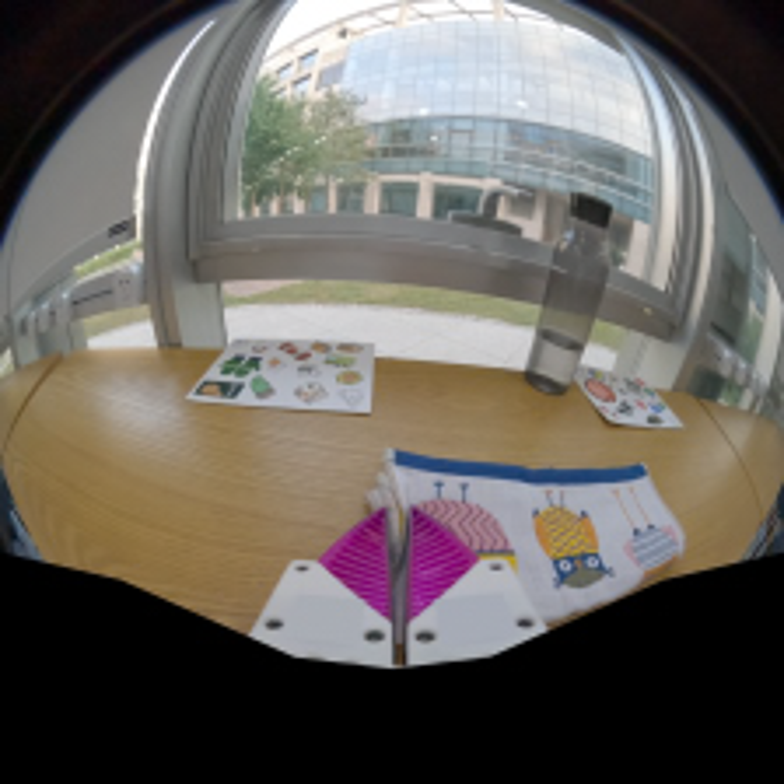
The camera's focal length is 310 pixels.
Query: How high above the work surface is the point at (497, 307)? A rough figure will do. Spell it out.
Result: Five centimetres.
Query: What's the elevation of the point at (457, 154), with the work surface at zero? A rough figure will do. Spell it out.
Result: Twenty-nine centimetres.
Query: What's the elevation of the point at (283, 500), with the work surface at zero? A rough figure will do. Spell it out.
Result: Zero centimetres.
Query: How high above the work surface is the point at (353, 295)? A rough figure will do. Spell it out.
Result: Four centimetres.
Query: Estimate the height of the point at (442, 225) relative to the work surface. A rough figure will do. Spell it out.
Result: Seventeen centimetres.
